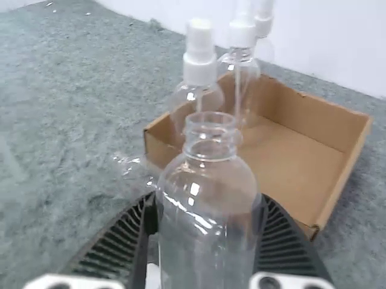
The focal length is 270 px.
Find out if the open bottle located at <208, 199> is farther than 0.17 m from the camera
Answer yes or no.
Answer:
No.
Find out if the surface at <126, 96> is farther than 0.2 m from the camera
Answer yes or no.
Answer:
Yes.
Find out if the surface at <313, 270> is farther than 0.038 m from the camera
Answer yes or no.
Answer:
Yes.
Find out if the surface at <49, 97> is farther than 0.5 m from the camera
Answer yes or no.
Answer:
No.
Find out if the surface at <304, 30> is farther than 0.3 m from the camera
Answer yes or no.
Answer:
Yes.
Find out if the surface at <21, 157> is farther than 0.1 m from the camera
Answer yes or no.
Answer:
Yes.
